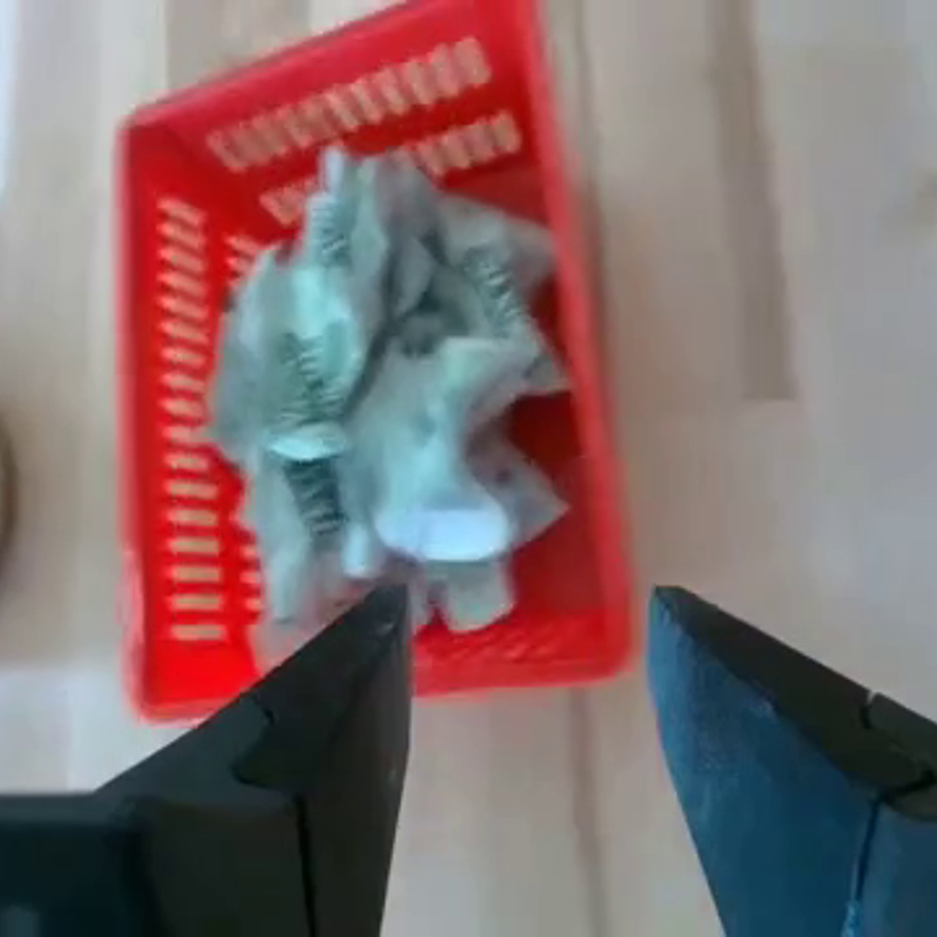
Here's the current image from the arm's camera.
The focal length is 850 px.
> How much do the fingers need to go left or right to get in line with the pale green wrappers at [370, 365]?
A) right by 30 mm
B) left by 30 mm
B)
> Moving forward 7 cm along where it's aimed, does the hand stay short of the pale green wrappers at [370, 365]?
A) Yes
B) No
A)
